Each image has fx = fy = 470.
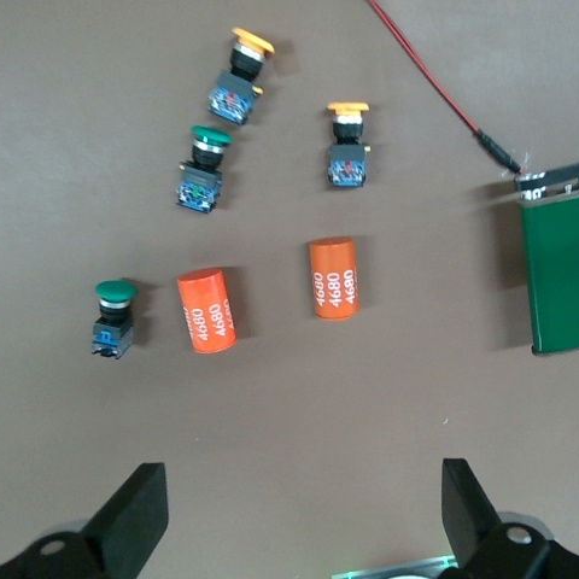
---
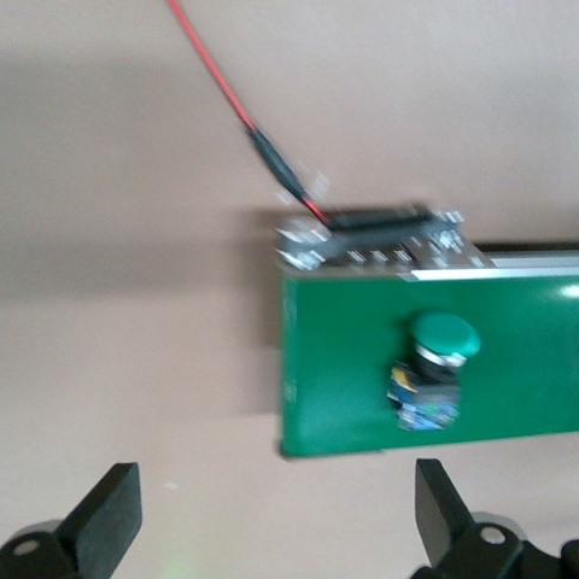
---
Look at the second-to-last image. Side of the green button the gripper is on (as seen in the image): right
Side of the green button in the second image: right.
